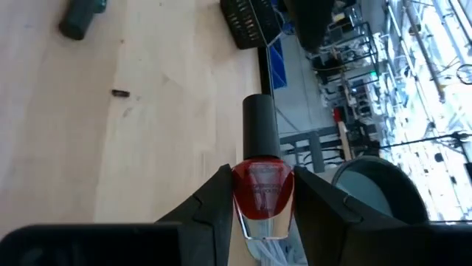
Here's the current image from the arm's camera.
The black cap at (261, 141) has a width of 1.5 cm.
The distance from the camera to the black cap at (261, 141) is 10.3 cm.
